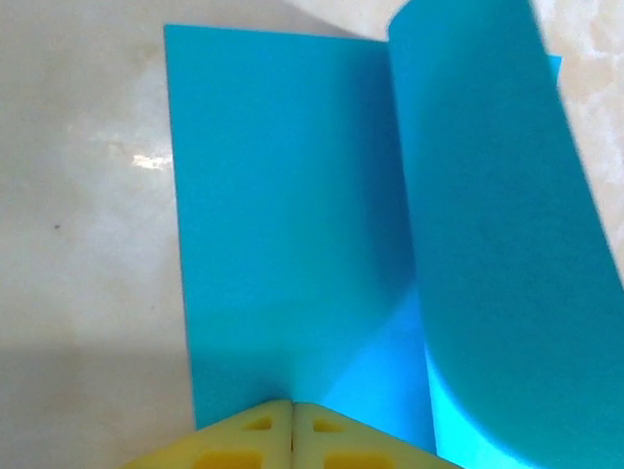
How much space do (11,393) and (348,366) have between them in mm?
61

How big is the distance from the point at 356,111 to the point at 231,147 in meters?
0.025

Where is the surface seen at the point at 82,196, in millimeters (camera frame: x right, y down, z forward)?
(-30, -5, 60)

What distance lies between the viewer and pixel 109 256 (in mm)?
64

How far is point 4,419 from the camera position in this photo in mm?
60

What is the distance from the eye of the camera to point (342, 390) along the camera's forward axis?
0.097 meters

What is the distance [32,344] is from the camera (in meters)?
0.060

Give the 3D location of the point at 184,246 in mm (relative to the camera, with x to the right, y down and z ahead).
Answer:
(-20, 2, 70)

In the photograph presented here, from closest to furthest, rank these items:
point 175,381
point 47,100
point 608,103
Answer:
point 47,100
point 175,381
point 608,103

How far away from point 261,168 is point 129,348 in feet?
0.114

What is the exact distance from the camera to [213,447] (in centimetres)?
7.0

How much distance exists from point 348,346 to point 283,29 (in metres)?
0.060

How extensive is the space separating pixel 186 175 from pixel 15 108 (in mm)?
23

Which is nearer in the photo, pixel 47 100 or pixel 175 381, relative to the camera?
pixel 47 100

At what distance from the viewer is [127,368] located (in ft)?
0.228

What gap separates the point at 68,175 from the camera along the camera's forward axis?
58 mm

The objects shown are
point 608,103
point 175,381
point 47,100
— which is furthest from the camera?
point 608,103

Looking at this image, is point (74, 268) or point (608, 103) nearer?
point (74, 268)

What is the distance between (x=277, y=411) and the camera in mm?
83

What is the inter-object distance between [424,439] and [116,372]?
80 mm

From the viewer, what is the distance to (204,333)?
7.5 cm

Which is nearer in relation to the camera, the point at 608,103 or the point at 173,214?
the point at 173,214

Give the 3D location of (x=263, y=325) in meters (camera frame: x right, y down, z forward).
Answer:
(-0.009, 0.016, 0.082)
